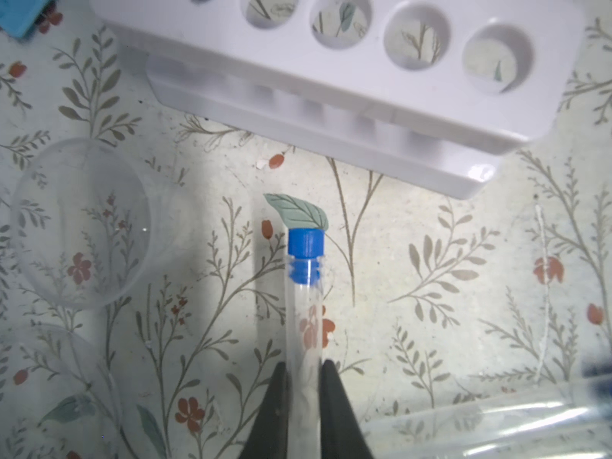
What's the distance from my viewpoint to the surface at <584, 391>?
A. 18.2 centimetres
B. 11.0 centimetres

B

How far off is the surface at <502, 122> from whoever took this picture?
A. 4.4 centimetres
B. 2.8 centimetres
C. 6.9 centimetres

C

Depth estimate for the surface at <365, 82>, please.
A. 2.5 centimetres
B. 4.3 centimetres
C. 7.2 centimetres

C

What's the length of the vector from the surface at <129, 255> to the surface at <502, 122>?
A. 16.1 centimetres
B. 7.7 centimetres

A

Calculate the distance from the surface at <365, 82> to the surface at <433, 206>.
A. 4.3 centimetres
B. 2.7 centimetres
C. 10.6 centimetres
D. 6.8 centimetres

D

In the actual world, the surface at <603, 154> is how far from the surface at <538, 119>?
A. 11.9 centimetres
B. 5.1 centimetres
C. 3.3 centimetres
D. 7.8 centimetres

D

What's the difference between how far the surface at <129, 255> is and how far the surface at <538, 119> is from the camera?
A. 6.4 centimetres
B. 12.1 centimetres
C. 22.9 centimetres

A

